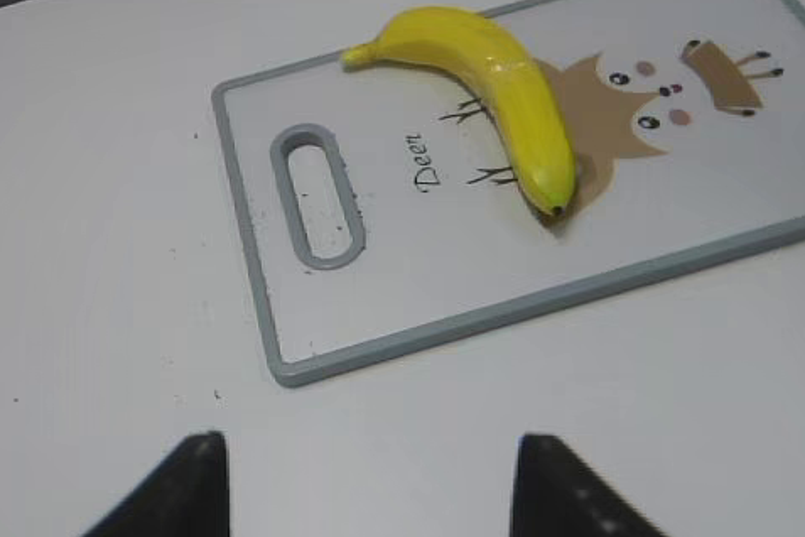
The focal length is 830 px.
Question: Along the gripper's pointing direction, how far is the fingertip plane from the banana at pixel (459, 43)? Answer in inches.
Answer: approx. 15.6 inches

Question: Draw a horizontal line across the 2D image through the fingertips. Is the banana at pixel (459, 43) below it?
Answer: no

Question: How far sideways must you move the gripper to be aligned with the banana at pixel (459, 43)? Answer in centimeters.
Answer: right by 5.7 centimeters

